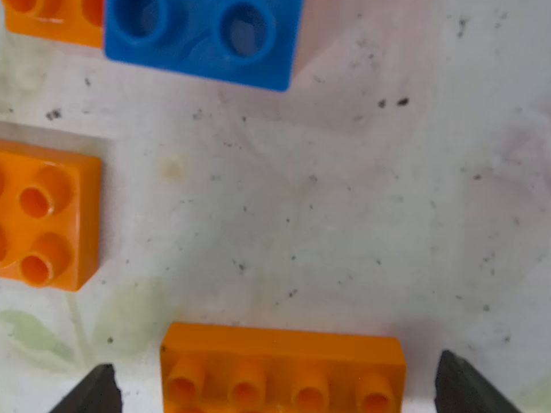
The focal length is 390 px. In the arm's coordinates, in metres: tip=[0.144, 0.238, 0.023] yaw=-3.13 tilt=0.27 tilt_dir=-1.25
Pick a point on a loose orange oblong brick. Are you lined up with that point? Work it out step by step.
Loose orange oblong brick: pixel (281, 399)
Spot straight below the gripper: (279, 370)
Error right in the picture ≈ 0.000 m
Error up in the picture ≈ -0.008 m
Picture right, in the arm's axes = (cos(yaw), sin(yaw)) = (cos(-3.13), sin(-3.13)) = (-1.000, -0.012)
Picture up, in the arm's axes = (-sin(yaw), cos(yaw)) = (0.012, -1.000)
Move = error right × picture right + error up × picture up = 0.000 × (-1.000, -0.012) + (-0.008) × (0.012, -1.000) = (0.000, 0.008) m
New position = tip + move = (0.144, 0.238) + (0.000, 0.008) = (0.144, 0.246) m
Length of the move = √(0.000² + 0.008²) = 0.008 m
Lined up (within 0.02 m)? 0.008 < 0.02, so yes
